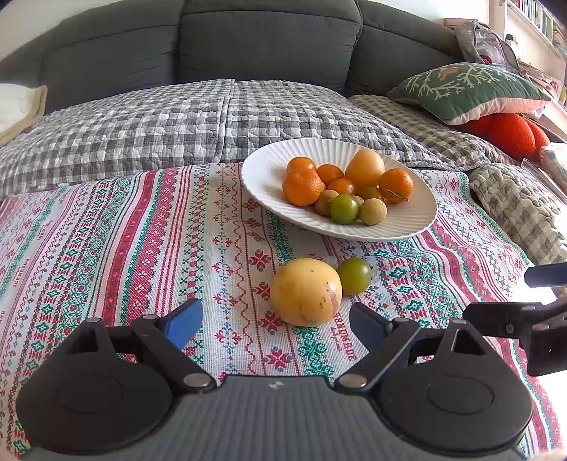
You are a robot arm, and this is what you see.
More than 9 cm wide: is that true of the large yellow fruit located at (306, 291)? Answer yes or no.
No

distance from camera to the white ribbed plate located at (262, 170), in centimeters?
27.8 cm

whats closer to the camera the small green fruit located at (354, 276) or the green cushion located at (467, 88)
The small green fruit

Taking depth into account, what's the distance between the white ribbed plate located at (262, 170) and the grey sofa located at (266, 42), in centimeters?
63.7 cm

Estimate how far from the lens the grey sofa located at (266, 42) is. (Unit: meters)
0.634 m

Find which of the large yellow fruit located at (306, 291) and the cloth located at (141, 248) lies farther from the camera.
The cloth

